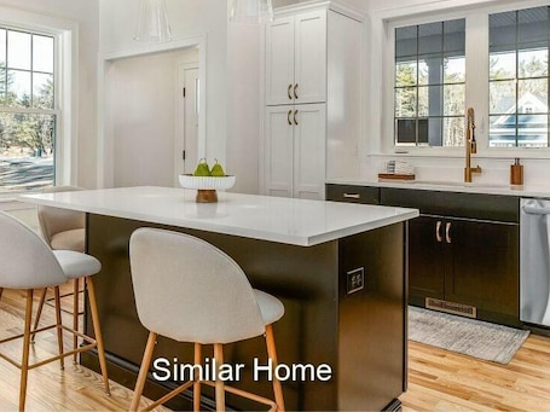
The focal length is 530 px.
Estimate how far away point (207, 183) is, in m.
2.60
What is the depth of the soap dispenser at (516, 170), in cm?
386.3
